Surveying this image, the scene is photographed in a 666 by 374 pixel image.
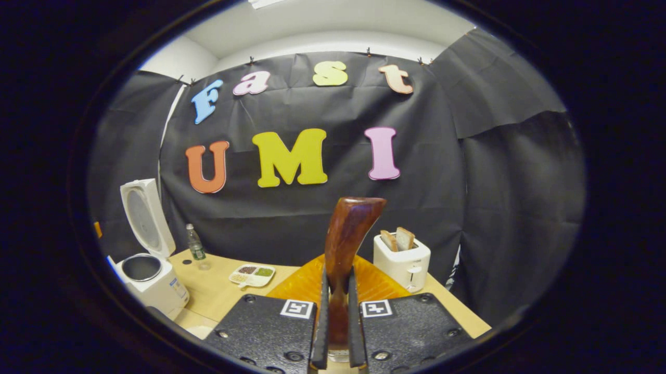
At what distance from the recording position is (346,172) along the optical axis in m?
0.776

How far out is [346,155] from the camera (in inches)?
30.52

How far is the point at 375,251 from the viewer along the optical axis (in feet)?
1.667

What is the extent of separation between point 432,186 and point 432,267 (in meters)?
0.540

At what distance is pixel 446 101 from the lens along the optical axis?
2.379 feet

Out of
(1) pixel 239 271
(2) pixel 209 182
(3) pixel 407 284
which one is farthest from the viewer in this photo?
(2) pixel 209 182

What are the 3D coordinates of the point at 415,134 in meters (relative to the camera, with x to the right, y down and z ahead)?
(0.424, -0.331, 0.752)

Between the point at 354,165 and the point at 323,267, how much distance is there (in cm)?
70.6

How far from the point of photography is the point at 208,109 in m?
0.631

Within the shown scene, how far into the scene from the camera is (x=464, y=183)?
2.339ft

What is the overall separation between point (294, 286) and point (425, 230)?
851 mm

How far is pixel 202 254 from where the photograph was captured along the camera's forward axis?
1.502ft

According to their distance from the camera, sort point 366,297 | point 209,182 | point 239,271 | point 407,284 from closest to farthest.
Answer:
point 366,297
point 407,284
point 239,271
point 209,182

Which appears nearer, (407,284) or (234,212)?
(407,284)

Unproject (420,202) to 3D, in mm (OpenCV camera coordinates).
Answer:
(430, 67, 754)

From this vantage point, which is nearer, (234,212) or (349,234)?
(349,234)

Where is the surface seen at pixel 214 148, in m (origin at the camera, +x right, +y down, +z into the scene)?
(-0.619, -0.245, 0.671)

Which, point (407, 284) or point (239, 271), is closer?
point (407, 284)

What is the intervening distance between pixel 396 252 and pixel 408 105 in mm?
843

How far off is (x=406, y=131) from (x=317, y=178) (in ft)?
1.739

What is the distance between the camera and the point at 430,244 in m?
0.749

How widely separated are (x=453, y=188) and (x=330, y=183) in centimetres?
65.7

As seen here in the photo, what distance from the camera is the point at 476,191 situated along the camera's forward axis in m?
0.621
